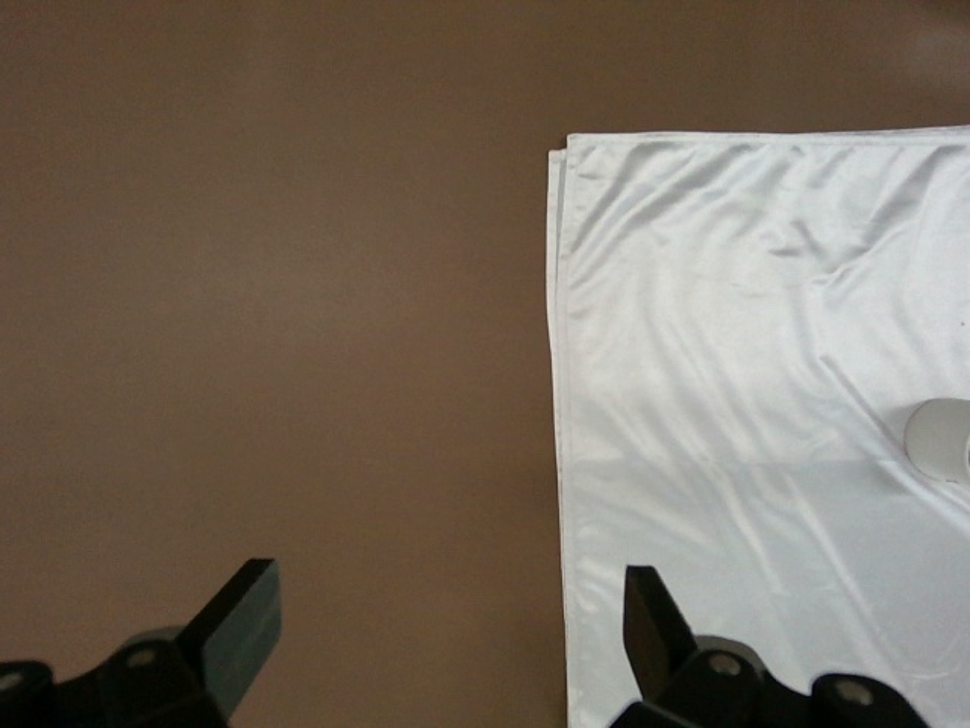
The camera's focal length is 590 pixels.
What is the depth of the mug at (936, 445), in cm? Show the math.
True span ≈ 8.6 cm
Endpoints: (936, 399), (936, 481)
Span in pixels = 481 − 399 = 82 px
Distance from the camera = focal length × true span ÷ span in pixels = 590 × 8.6 ÷ 82 = 61.9 cm
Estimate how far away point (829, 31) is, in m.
0.601
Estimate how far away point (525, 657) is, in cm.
63.6
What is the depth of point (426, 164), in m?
0.601
